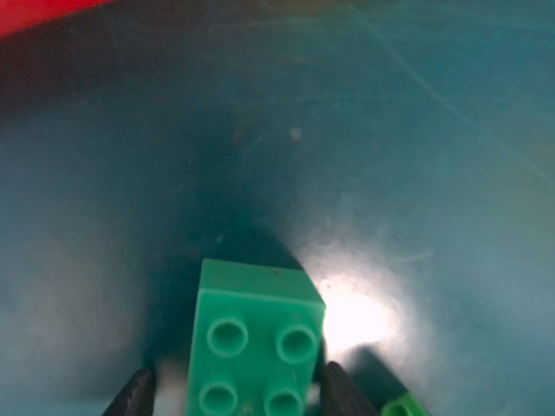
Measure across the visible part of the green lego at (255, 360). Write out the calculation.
True size ≈ 3.1 cm
Opposite edges: (191, 353), (314, 368)
Size in pixels = √((314 − 191)² + (368 − 353)²) = 124 px
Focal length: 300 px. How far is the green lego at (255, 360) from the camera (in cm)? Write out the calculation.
Depth = focal length × true size / size in pixels = 300 × 3.1 / 124 = 7.5 cm
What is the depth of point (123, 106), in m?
0.078
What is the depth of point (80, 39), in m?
0.074
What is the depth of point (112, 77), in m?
0.076
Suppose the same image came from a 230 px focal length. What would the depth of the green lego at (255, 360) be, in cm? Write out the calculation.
Depth = focal length × true size / size in pixels = 230 × 3.1 / 124 = 5.8 cm
